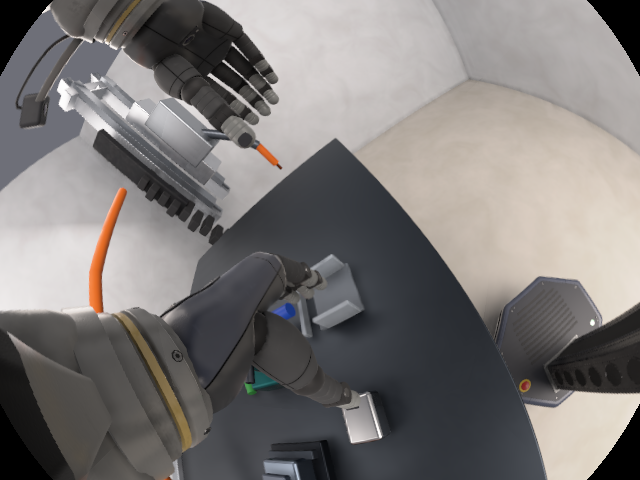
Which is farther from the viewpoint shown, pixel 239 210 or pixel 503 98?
pixel 239 210

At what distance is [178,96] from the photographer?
0.11m

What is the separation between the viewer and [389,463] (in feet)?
0.67

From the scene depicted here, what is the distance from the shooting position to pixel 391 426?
25.0 cm

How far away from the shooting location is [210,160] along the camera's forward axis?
137.9cm

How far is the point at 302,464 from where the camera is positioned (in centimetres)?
23.0

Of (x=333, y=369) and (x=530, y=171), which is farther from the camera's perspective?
(x=530, y=171)

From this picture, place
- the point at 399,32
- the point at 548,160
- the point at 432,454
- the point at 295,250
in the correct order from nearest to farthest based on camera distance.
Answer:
1. the point at 432,454
2. the point at 295,250
3. the point at 548,160
4. the point at 399,32

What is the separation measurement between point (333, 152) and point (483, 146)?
1.35m

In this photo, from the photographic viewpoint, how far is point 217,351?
6.3 centimetres

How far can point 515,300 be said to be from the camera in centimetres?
56.8

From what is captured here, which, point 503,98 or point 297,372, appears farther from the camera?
point 503,98

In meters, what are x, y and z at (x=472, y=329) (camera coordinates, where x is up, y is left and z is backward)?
(-0.144, -0.245, -0.267)

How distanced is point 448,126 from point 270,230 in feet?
6.41

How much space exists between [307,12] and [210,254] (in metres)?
2.32

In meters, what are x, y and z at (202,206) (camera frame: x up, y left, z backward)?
(0.242, 0.848, -1.392)

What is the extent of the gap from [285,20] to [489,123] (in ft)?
6.94

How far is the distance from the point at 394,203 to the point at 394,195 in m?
1.21

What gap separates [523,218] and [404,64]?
2021 millimetres

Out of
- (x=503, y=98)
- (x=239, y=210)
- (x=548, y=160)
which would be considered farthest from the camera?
(x=239, y=210)

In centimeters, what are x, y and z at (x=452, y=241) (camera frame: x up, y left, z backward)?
(-0.9, -79.2, -112.8)

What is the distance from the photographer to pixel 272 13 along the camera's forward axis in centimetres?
119.3

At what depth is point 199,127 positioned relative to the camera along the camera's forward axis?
3.978ft
